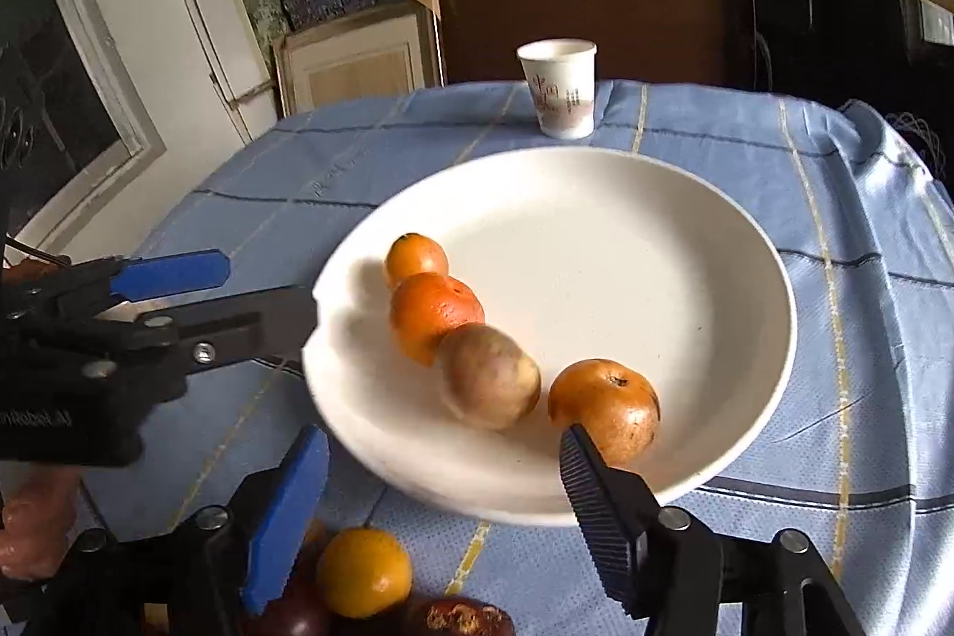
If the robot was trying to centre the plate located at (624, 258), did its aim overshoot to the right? no
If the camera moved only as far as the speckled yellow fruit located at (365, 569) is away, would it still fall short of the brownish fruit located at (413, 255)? yes
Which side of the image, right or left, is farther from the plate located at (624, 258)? left
